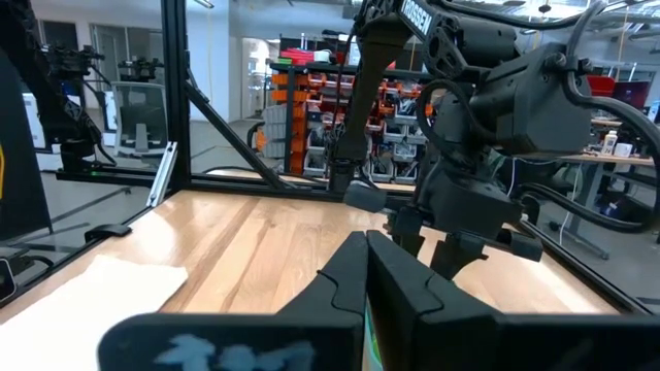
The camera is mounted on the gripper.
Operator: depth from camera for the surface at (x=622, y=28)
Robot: I'd estimate 4.20 metres.
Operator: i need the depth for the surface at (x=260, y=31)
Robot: Looks like 4.73 metres.
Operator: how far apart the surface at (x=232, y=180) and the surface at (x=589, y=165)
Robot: It comes to 3.06 metres.
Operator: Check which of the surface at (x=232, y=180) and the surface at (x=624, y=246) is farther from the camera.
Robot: The farther one is the surface at (x=624, y=246).
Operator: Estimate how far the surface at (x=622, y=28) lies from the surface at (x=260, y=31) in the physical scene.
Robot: Approximately 4.75 metres.
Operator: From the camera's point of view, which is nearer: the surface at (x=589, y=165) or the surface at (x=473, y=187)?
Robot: The surface at (x=473, y=187) is closer to the camera.
